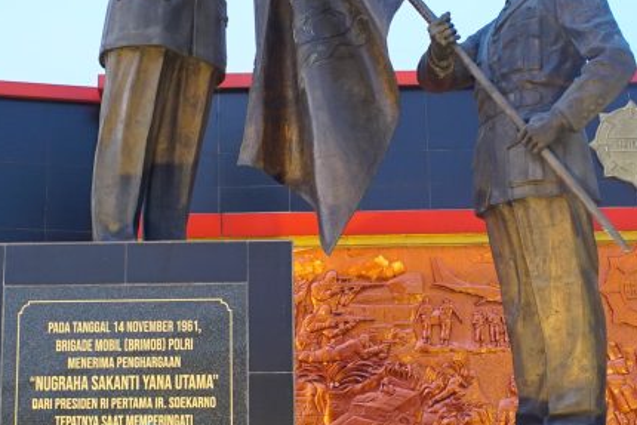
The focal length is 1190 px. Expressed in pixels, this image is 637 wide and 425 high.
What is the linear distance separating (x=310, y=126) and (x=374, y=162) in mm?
357

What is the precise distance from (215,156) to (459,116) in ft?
7.98

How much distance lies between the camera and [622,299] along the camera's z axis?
1093 centimetres

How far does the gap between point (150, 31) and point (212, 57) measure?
1.21 feet

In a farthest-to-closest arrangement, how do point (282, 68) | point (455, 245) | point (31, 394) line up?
point (455, 245) > point (282, 68) > point (31, 394)

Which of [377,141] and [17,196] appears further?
[17,196]

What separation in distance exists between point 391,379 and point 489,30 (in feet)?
17.5

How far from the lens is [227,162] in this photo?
11.7 metres

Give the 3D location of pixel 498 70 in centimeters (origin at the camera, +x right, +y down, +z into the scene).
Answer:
(88, -70, 588)

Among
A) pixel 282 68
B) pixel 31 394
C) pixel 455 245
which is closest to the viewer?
pixel 31 394

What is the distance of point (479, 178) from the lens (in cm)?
575

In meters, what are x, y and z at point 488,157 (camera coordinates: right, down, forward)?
(0.81, -0.26, 5.71)

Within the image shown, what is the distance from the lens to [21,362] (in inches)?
203

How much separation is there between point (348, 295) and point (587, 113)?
225 inches

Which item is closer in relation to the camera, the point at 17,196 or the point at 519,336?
the point at 519,336

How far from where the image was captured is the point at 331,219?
5.66m

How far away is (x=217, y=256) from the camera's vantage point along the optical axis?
17.3 ft

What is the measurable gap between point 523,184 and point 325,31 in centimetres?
123

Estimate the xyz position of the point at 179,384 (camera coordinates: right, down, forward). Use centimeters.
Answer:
(-60, 74, 511)

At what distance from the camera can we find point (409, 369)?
10831 mm

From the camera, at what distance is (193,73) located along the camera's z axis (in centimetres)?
602

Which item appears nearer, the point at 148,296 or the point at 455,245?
the point at 148,296

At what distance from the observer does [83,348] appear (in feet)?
16.9
